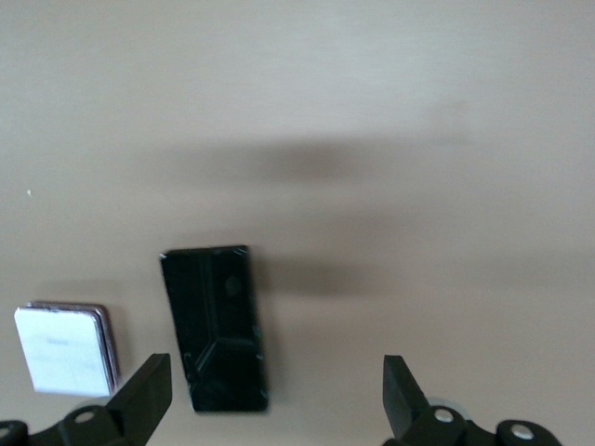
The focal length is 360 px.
Operator: Quick check: fingertips to the white-pink flip phone, along the approach axis, how far? Answer in a sentence.
Robot: I'd say 153 mm.
Operator: How far left/right must the TCP travel to sit in line with the white-pink flip phone? Answer in a sentence.
Robot: It's 204 mm to the left.
Operator: From the wrist camera, does the long black slab show up left or right of the gripper? Tell me briefly.
Robot: Left, judging by the image.
